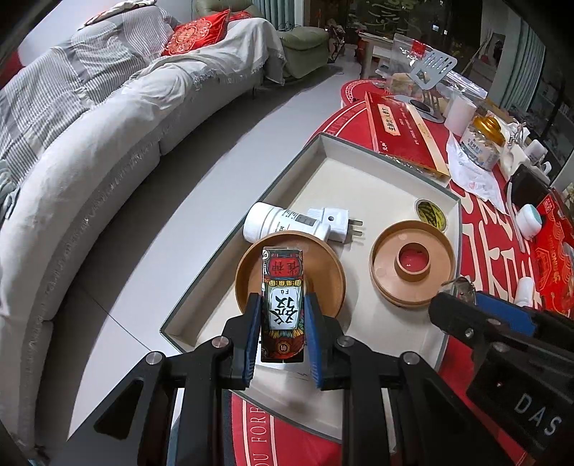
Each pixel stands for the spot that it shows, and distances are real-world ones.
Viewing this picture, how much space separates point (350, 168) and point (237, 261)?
19.0 centimetres

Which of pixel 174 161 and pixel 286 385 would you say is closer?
pixel 286 385

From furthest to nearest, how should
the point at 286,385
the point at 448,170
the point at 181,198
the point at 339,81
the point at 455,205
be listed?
1. the point at 339,81
2. the point at 181,198
3. the point at 448,170
4. the point at 455,205
5. the point at 286,385

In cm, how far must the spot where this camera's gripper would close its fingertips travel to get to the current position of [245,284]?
4.8

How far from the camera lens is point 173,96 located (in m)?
0.589

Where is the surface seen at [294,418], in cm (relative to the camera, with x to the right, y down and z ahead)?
(0.9, 12.0, 11.9)

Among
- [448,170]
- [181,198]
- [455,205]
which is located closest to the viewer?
[455,205]

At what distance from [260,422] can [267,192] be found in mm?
207

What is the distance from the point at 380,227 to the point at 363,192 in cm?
5.2

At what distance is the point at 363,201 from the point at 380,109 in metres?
0.252

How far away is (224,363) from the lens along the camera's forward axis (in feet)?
0.230

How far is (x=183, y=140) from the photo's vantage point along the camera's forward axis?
996mm

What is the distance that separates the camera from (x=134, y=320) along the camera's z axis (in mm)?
577

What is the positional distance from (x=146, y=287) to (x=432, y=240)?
77.0 centimetres

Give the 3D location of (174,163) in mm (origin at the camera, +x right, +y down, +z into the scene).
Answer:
(-511, -391, 911)

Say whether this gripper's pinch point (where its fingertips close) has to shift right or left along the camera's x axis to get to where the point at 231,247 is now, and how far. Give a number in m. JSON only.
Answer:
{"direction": "left", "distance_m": 0.043}

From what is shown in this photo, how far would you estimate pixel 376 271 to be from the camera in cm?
18.6

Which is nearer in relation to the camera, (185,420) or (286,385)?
(185,420)

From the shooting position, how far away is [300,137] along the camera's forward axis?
1027 millimetres

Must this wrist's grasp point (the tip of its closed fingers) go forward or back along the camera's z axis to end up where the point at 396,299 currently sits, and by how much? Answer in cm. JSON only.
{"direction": "forward", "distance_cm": 3.3}

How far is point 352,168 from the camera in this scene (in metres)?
0.270

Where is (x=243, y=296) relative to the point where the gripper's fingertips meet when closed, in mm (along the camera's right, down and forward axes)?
(-30, 5, 37)

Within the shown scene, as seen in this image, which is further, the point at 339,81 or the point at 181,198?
the point at 339,81

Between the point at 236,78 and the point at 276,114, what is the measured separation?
0.363 meters

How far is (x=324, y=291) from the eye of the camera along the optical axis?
0.514 feet

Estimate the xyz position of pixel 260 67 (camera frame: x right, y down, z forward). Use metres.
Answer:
(-0.119, -1.021, 0.963)

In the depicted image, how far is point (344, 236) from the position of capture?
20.0cm
